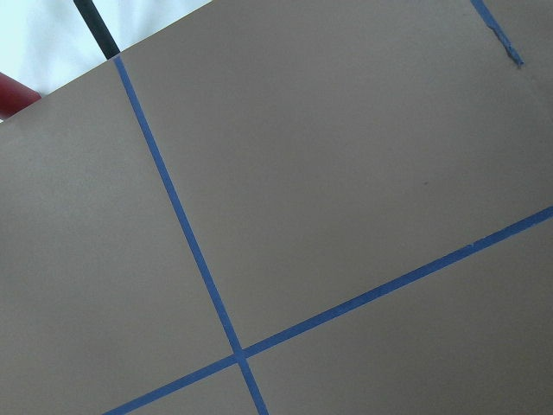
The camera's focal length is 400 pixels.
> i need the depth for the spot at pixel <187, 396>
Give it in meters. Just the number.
0.439
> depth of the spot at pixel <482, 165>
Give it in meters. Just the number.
0.415
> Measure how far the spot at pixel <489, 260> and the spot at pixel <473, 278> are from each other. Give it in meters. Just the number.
0.024
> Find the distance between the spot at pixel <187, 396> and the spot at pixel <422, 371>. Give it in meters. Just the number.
0.249
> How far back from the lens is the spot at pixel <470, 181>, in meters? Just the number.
0.415
